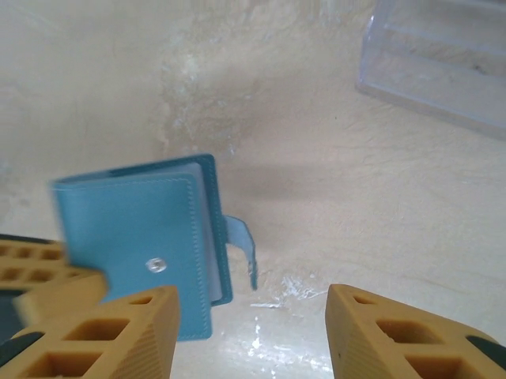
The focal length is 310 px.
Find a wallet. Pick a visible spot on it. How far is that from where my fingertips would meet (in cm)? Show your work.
Where the fingertips would meet: at (253, 299), depth ≈ 9.4 cm
Wallet: at (148, 225), depth ≈ 15.5 cm
Ahead = object depth − fingertip depth = 15.5 − 9.4 = 6.1 cm
Right of the fingertips ≈ -5.2 cm
Down from the fingertips ≈ -1.5 cm
Distance = √(ahead² + right² + down²) = √(6.1² + (-5.2)² + (-1.5)²) = 8.2 cm
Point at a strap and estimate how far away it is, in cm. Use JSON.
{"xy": [239, 237], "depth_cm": 19.6}
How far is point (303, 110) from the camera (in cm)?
24.3
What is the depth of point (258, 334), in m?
0.25
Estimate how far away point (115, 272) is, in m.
0.16
